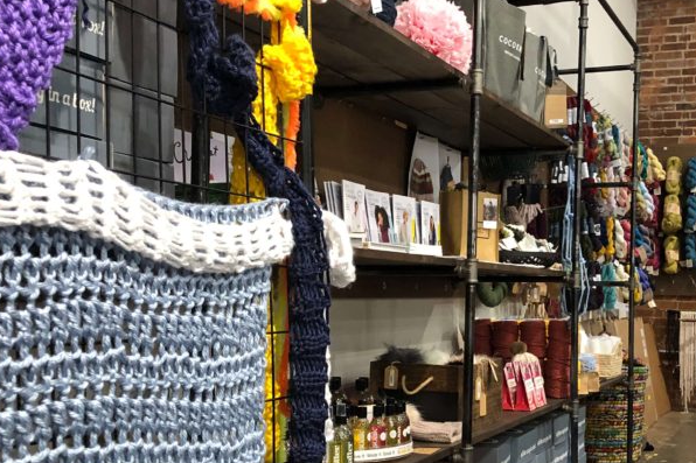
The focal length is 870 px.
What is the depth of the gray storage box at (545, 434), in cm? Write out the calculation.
Opposite edges: (552, 415), (539, 454)
True size: about 17.0 cm
Size in pixels = sqrt((552 - 539)^2 + (454 - 415)^2) = 41 px
Distance = focal length * true size / size in pixels = 870 * 17.0 / 41 = 360.7 cm
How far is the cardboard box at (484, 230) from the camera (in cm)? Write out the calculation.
Opposite edges: (463, 187), (463, 257)
True size: about 25.4 cm
Size in pixels = 257 - 187 = 70 px
Distance = focal length * true size / size in pixels = 870 * 25.4 / 70 = 315.7 cm
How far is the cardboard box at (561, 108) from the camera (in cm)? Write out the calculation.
Opposite edges: (560, 80), (558, 130)
True size: about 20.8 cm
Size in pixels = sqrt((560 - 558)^2 + (130 - 80)^2) = 50 px
Distance = focal length * true size / size in pixels = 870 * 20.8 / 50 = 361.9 cm
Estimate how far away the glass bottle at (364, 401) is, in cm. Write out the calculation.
Opposite edges: (364, 376), (365, 419)
True size: about 13.5 cm
Size in pixels = sqrt((365 - 364)^2 + (419 - 376)^2) = 43 px
Distance = focal length * true size / size in pixels = 870 * 13.5 / 43 = 273.1 cm
